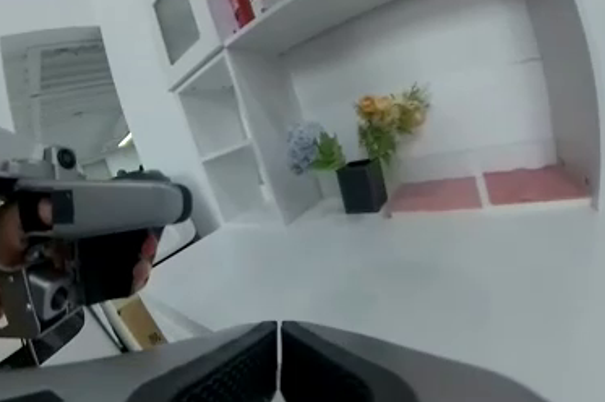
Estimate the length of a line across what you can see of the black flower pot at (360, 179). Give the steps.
True size ≈ 10.1 cm
Edges: (342, 191), (383, 182)
Size in pixels = √((383 - 342)² + (191 - 182)²) = 42 px
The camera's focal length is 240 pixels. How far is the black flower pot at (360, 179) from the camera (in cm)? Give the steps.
Depth = focal length × true size / size in pixels = 240 × 10.1 / 42 = 57.7 cm
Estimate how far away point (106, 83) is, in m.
2.514
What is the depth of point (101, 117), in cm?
334.6
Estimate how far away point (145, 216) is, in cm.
12.1
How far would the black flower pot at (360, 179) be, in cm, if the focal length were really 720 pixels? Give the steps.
Depth = focal length × true size / size in pixels = 720 × 10.1 / 42 = 173.1 cm
